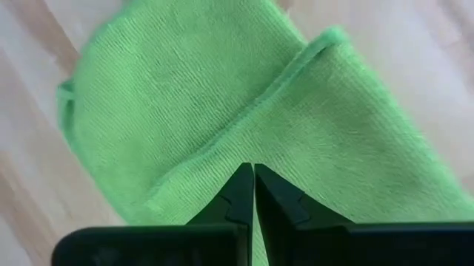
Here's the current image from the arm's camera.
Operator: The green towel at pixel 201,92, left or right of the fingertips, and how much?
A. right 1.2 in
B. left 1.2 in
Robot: B. left 1.2 in
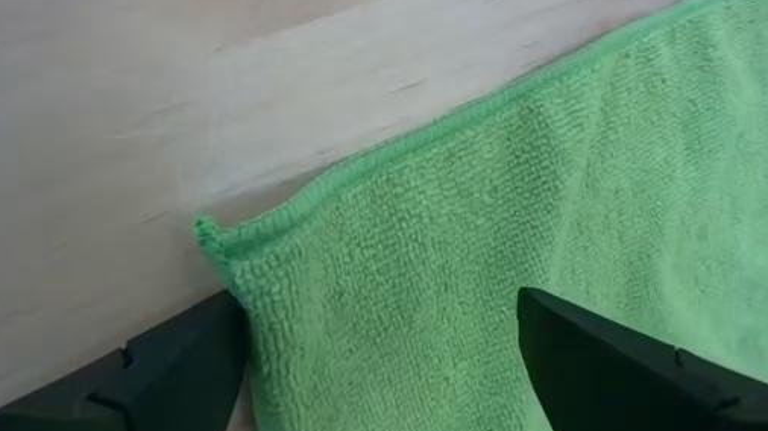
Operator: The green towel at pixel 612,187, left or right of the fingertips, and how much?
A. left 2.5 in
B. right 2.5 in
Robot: B. right 2.5 in
